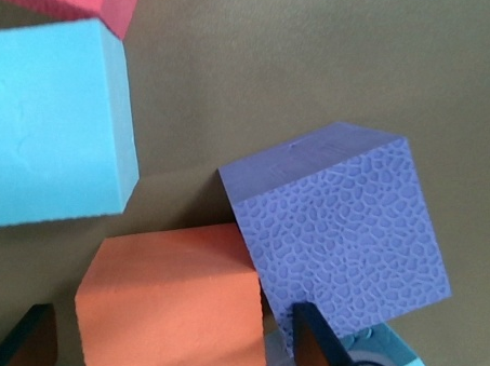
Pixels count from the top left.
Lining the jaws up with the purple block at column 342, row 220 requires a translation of 0.057 meters to the right and 0.042 meters up.
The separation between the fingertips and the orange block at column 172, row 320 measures 0.023 meters.
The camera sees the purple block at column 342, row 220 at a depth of 0.138 meters.
